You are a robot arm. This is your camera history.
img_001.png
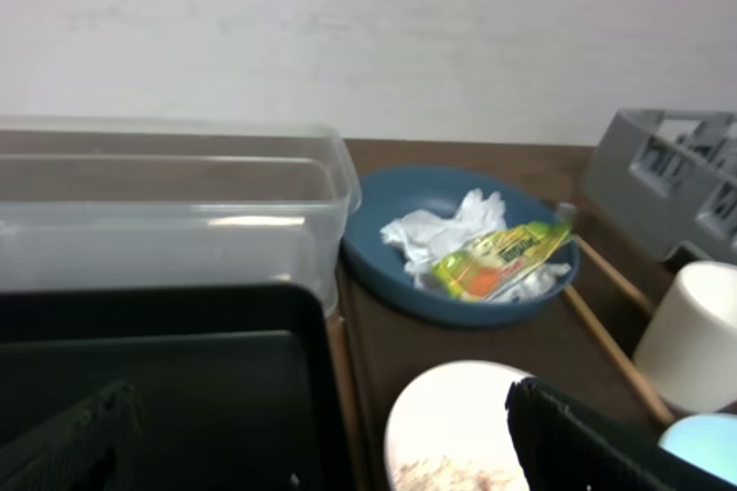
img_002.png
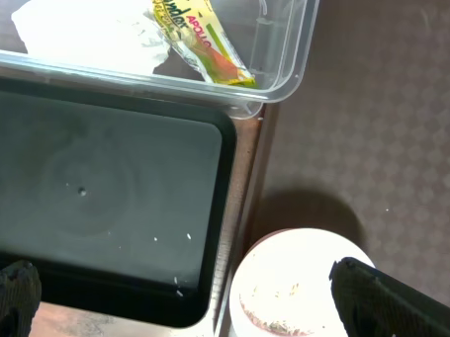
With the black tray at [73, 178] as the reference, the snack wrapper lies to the right in the picture.
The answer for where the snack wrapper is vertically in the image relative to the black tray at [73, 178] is up.
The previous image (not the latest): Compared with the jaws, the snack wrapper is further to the right in the image.
